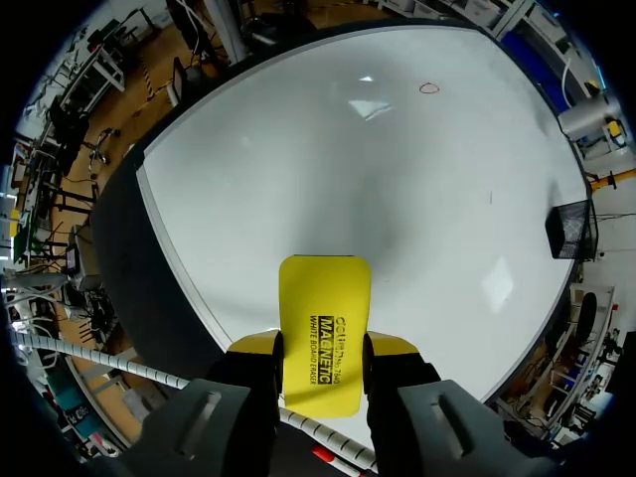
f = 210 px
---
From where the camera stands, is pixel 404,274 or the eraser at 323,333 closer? the eraser at 323,333
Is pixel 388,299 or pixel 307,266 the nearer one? pixel 307,266
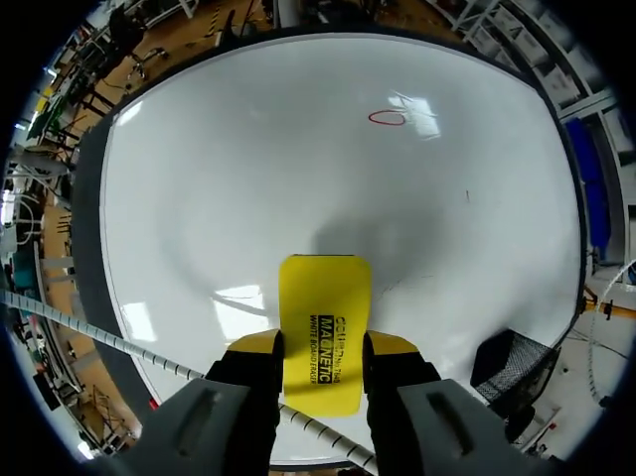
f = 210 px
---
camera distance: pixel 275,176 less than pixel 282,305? nope
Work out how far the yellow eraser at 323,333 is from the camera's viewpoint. around 105 mm
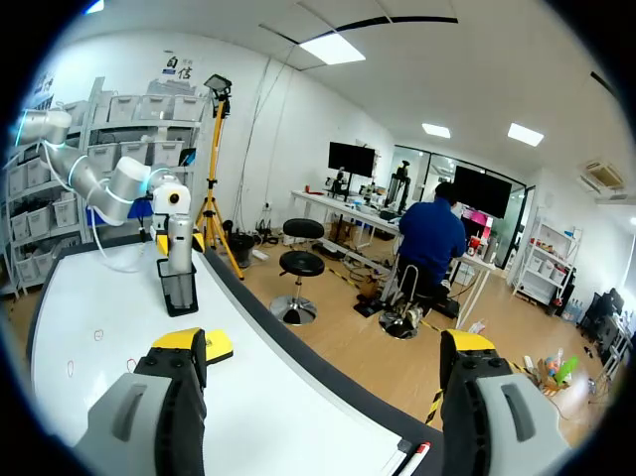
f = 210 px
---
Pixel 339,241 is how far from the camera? around 3345 mm
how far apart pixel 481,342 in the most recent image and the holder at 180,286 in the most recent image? around 432 mm
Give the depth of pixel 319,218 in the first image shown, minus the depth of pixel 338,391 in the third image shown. -89 mm
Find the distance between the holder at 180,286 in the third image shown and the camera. around 325 mm
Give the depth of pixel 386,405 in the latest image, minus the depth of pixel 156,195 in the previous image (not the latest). 91 mm
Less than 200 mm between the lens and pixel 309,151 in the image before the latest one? yep
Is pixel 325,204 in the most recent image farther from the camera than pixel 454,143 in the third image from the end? yep
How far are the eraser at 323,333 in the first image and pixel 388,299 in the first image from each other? around 102 mm
